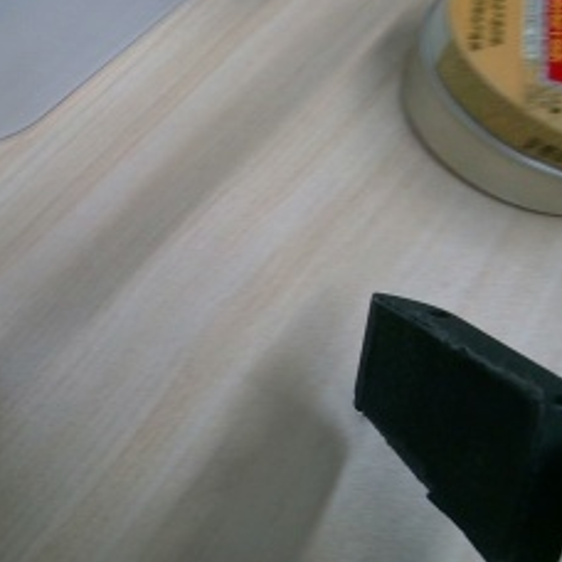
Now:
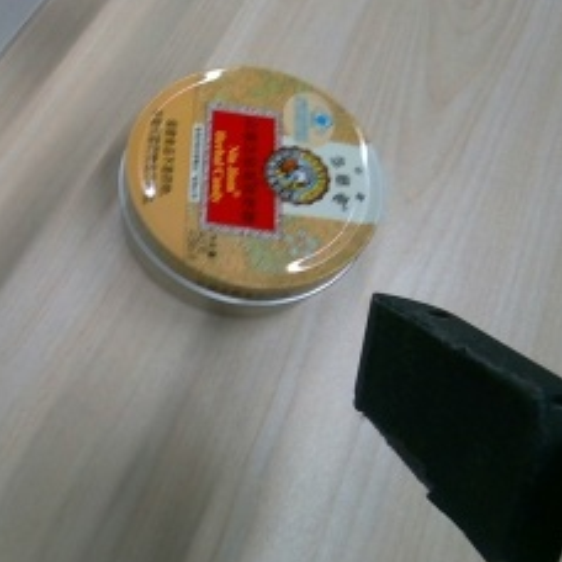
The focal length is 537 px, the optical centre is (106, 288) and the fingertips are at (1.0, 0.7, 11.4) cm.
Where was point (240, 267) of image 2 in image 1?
out of view
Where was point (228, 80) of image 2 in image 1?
out of view
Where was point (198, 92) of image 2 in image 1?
out of view
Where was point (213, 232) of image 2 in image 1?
[557, 90]
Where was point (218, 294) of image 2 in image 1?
[546, 165]
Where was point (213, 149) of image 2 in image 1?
[550, 12]
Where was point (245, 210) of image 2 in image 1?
out of view
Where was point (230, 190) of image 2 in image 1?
out of view
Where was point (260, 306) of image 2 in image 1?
out of view
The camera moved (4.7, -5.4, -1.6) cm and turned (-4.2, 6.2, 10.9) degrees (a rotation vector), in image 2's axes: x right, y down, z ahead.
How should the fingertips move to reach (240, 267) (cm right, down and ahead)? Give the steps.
Match in image 1: out of view, so can't triangulate
Depth ≈ 13.4 cm
Right of the camera = (x - centre x) · depth / focal length = (240 - 106) · 13.4 / 537 = 3.3 cm
Down from the camera = (y - centre y) · depth / focal length = (267 - 288) · 13.4 / 537 = -0.5 cm
Offset = (right, down, depth) - fingertips = (3.3, -0.5, 13.4) - (1.0, 0.7, 11.4) = (2.3, -1.2, 2.0) cm
Between the fingers? no
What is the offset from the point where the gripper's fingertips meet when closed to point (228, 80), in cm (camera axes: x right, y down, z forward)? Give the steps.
Match in image 1: out of view, so can't triangulate
Depth ≈ 15.4 cm
Right of the camera = (x - centre x) · depth / focal length = (228 - 106) · 15.4 / 537 = 3.5 cm
Down from the camera = (y - centre y) · depth / focal length = (80 - 288) · 15.4 / 537 = -6.0 cm
Offset = (right, down, depth) - fingertips = (3.5, -6.0, 15.4) - (1.0, 0.7, 11.4) = (2.5, -6.7, 4.0) cm
Between the fingers? no
